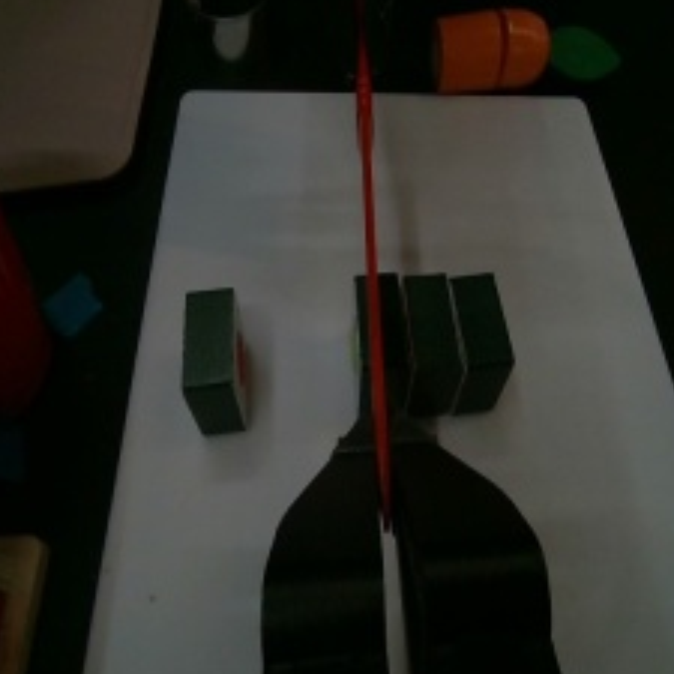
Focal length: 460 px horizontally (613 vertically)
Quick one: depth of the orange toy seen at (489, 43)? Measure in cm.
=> 29.6 centimetres.
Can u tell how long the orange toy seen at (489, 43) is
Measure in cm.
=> 7.8 centimetres.
